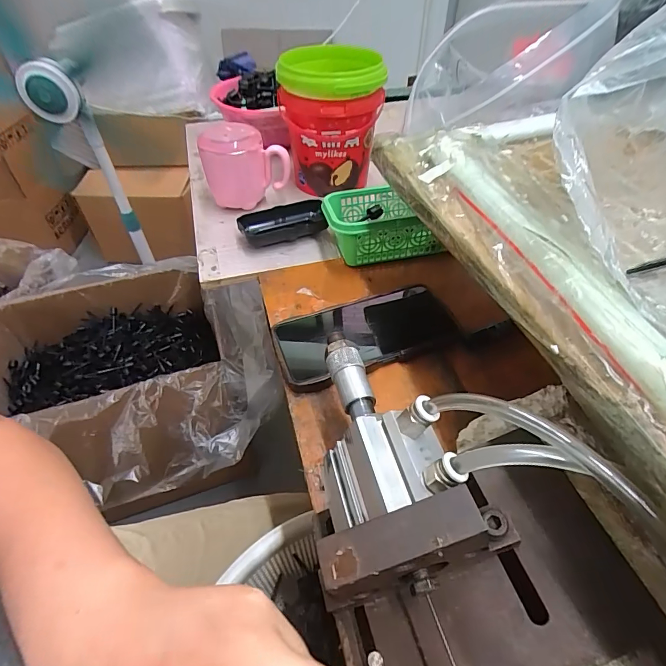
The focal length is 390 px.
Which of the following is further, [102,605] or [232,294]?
[232,294]

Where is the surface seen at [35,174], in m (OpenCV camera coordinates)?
(-1.069, -0.571, 1.417)

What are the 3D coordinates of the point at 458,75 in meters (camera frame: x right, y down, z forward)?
(0.171, -0.350, 0.535)

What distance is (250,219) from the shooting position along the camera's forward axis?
0.482 m

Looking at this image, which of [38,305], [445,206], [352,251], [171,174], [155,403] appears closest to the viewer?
[445,206]

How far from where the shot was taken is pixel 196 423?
661 millimetres

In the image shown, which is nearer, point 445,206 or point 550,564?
point 550,564

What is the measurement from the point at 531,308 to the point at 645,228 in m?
0.113

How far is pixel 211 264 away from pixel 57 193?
4.584ft

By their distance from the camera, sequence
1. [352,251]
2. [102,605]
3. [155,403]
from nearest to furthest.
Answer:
[102,605] < [352,251] < [155,403]

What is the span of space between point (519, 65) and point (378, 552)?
0.449 m

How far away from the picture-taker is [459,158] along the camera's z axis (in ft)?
0.972

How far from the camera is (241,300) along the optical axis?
0.831m

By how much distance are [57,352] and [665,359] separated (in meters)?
0.959

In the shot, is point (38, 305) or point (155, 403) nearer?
point (155, 403)

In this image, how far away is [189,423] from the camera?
679 mm

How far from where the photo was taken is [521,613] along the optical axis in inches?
7.54

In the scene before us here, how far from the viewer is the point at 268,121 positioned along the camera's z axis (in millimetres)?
596

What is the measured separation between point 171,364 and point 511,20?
0.784 metres

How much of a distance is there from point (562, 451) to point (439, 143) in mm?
248

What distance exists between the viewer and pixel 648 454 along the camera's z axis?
151 millimetres

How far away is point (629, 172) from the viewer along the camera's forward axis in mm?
302

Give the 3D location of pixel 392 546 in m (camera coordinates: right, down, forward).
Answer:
(0.025, 0.088, 0.163)
